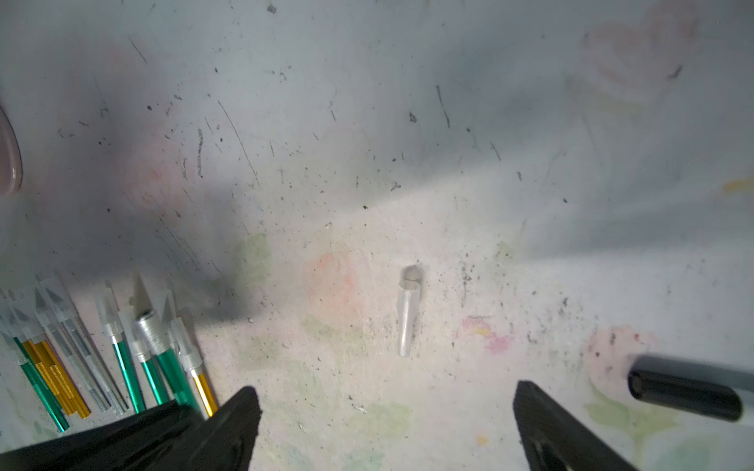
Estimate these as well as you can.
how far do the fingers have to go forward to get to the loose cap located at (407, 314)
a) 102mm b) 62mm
b) 62mm
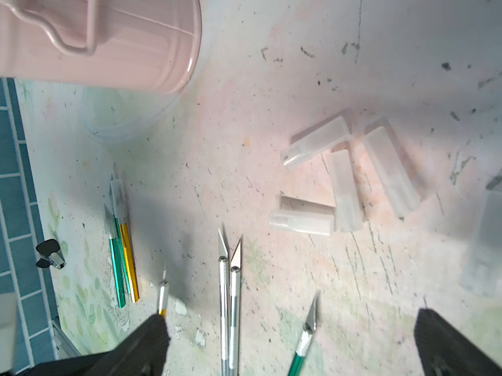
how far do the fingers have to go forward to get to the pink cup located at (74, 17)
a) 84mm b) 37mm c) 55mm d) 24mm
a) 84mm
